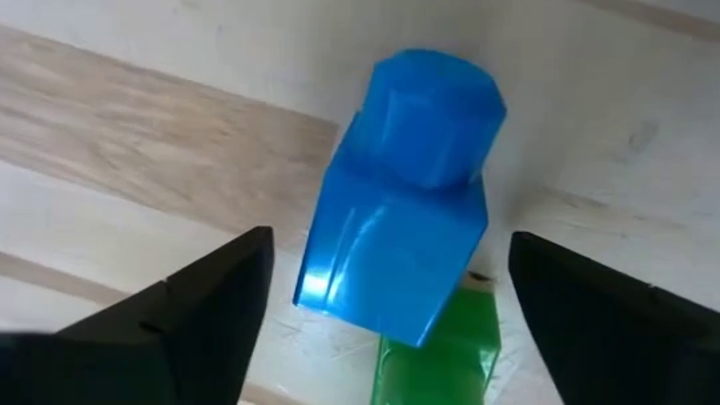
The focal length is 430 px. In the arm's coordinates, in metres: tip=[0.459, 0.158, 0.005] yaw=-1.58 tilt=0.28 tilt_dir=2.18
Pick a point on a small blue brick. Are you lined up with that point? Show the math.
Small blue brick: pixel (406, 197)
Spot straight below the gripper: (393, 245)
Error right in the image ≈ 0.004 m
Error up in the image ≈ 0.028 m
Image right, in the arm's axes = (cos(yaw), sin(yaw)) = (cos(-1.58), sin(-1.58)) = (-0.009, -1.000)
Image up, in the arm's axes = (-sin(yaw), cos(yaw)) = (1.000, -0.009)
Move = error right * image right + error up * image up = 0.004 * (-0.009, -1.000) + 0.028 * (1.000, -0.009) = (0.028, -0.004) m
Goal = tip + move = (0.459, 0.158) + (0.028, -0.004) = (0.487, 0.154) m
Distance to move = sqrt(0.028^2 + (-0.004)^2) = 0.028 m
Lined up (within 0.02 m)? 0.028 >= 0.02, so no
